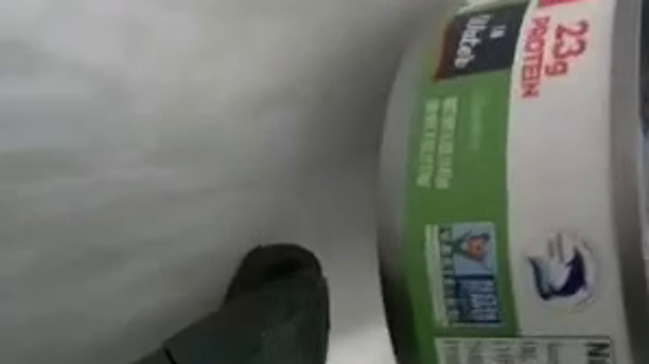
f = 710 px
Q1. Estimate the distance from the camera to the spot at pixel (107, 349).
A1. Close to 96 millimetres.

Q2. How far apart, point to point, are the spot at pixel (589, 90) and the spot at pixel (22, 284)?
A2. 72 millimetres or so.

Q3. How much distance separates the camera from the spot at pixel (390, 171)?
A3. That's 103 millimetres.

